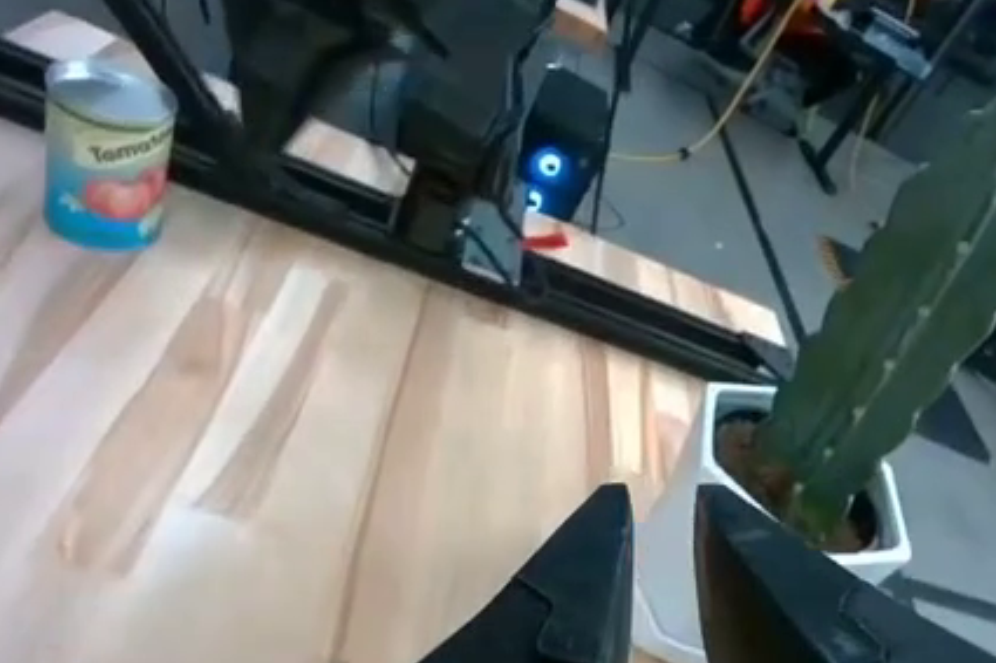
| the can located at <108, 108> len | 11.3 centimetres |
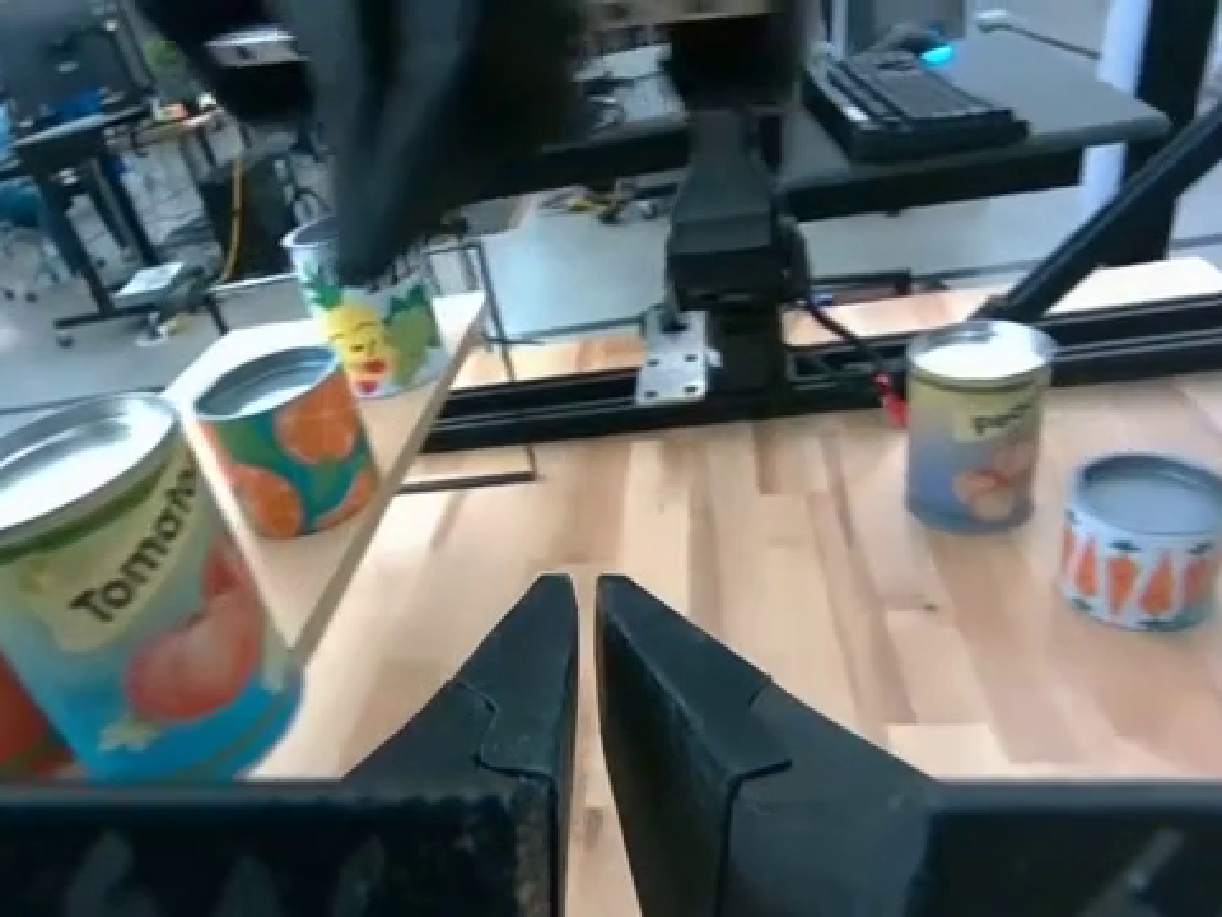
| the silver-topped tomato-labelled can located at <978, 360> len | 11.5 centimetres |
